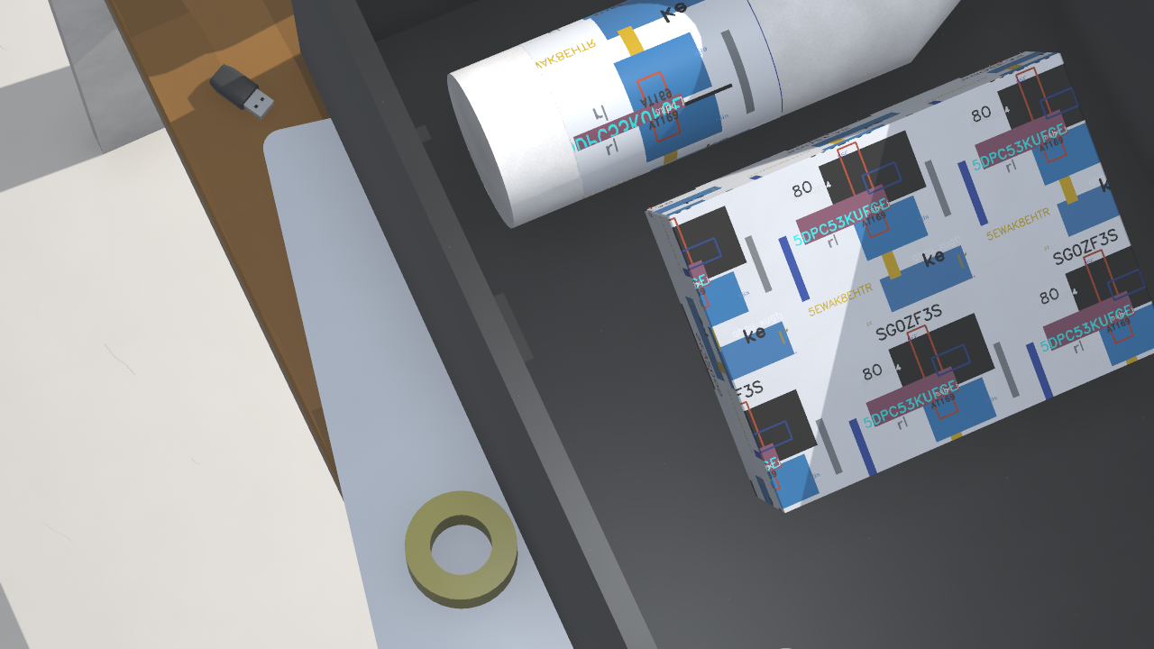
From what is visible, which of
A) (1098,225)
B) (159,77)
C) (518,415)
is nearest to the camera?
(518,415)

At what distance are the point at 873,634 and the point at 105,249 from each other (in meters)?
0.92

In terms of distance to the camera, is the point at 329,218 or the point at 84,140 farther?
the point at 84,140

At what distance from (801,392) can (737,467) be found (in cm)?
8.4

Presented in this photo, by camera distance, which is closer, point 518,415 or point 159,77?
point 518,415

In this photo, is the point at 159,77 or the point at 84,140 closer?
the point at 159,77

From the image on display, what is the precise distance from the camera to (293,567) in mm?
2444

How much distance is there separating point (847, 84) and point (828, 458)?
214 millimetres

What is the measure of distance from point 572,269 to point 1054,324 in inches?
10.25

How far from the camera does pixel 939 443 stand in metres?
1.76

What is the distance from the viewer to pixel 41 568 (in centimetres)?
244.3

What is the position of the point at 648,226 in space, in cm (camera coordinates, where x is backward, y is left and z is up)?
(-185.1, -3.8, 5.2)

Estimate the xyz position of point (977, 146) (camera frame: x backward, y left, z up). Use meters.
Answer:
(-1.746, -0.203, 0.090)

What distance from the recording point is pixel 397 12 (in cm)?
186.2

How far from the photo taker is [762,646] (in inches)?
69.95

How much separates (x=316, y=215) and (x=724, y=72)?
0.24m

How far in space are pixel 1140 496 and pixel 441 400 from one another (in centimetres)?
36.9

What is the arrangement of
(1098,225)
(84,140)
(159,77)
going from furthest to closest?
(84,140) > (159,77) > (1098,225)

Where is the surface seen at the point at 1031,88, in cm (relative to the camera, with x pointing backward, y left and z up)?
(-174.9, -23.0, 11.9)

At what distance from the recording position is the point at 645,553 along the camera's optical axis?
1793 mm

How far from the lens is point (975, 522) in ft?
5.90

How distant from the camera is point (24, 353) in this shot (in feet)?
8.19

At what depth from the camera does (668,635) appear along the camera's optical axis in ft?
5.83
